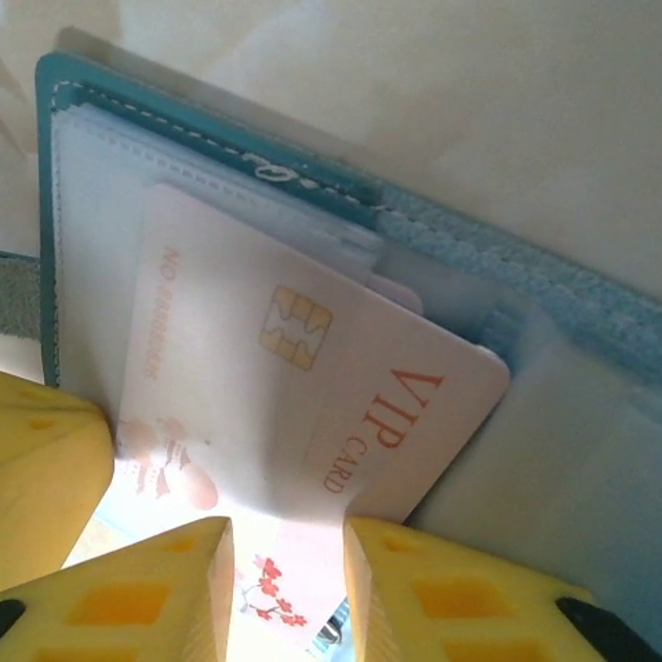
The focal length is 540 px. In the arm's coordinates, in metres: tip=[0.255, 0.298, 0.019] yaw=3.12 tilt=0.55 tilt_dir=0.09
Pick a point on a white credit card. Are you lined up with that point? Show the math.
White credit card: pixel (293, 403)
Where the gripper would land: (303, 526)
Offset right in the picture ≈ -0.002 m
Offset up in the picture ≈ 0.026 m
Picture right, in the arm's axes = (cos(yaw), sin(yaw)) = (cos(3.12), sin(3.12)) = (-1.000, 0.022)
Picture up, in the arm's axes = (-sin(yaw), cos(yaw)) = (-0.022, -1.000)
Move = offset right * picture right + offset up * picture up = -0.002 * (-1.000, 0.022) + 0.026 * (-0.022, -1.000) = (0.001, -0.026) m
New position = tip + move = (0.255, 0.298) + (0.001, -0.026) = (0.256, 0.272) m
Length of the move = sqrt(0.001^2 + (-0.026)^2) = 0.026 m
Lined up (within 0.02 m)? 0.026 >= 0.02, so no
